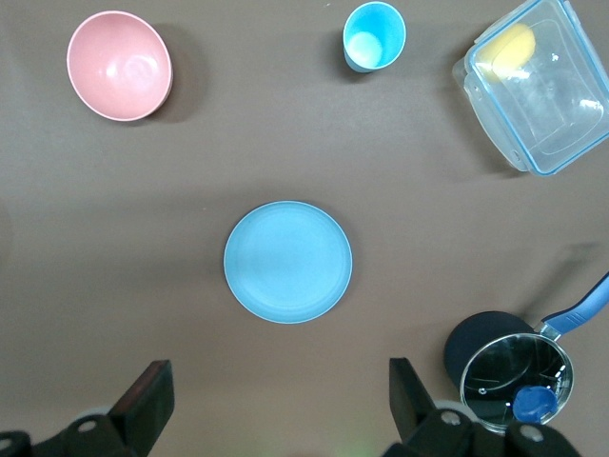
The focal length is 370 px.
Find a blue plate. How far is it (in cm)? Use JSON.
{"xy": [288, 261], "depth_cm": 59.5}
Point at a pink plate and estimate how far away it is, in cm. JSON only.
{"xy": [119, 64], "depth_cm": 52.5}
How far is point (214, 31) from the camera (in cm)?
52.3
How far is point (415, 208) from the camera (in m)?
0.58
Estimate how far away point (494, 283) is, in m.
0.60
